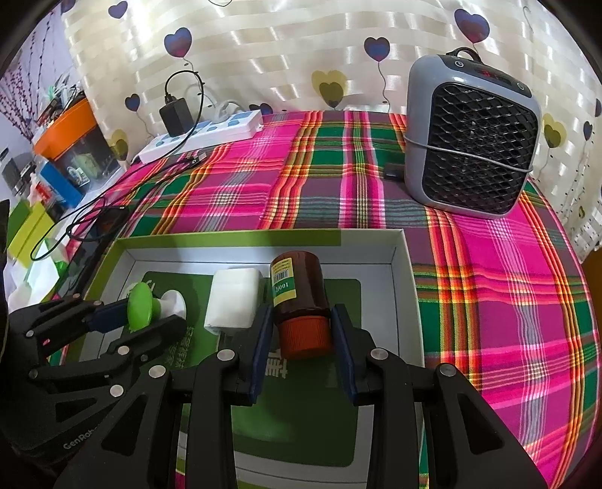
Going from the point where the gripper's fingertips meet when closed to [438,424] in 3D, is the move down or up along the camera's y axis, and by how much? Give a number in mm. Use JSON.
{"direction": "down", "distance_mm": 19}

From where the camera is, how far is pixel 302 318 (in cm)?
10.8

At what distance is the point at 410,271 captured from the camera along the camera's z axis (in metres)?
0.109

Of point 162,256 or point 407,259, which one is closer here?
point 407,259

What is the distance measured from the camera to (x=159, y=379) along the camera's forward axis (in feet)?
0.195

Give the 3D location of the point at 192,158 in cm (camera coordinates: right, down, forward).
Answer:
(-16.5, -14.4, 30.9)

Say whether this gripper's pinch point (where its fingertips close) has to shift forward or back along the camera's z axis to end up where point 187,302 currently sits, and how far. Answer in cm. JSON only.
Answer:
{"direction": "forward", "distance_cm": 2.6}

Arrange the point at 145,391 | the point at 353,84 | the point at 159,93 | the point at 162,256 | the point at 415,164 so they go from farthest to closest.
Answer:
the point at 159,93 > the point at 353,84 > the point at 162,256 > the point at 415,164 > the point at 145,391

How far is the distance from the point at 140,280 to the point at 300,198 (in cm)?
16.7

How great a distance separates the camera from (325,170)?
23.3 centimetres

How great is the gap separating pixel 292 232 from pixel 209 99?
0.414 meters

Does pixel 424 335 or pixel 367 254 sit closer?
pixel 424 335

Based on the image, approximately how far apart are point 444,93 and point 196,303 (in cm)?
22.5

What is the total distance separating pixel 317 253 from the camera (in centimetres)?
14.9

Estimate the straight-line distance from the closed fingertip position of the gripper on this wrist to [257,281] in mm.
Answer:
34

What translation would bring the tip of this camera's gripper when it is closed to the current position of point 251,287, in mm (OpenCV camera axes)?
(-29, -15, 5)

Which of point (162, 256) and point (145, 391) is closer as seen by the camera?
point (145, 391)

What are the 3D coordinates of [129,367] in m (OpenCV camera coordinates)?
(-0.082, 0.056, 0.079)

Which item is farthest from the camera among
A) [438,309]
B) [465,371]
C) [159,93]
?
[159,93]

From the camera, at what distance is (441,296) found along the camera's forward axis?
0.430 feet

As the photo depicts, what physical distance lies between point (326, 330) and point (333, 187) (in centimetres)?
14.3

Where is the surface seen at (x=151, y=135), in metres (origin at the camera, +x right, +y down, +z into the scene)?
(-0.364, -0.287, 0.433)

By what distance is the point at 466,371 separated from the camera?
9.8cm

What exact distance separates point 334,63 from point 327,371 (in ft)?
1.343

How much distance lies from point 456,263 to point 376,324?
80 mm

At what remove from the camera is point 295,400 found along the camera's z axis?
0.355ft

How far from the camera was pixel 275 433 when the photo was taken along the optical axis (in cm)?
9.7
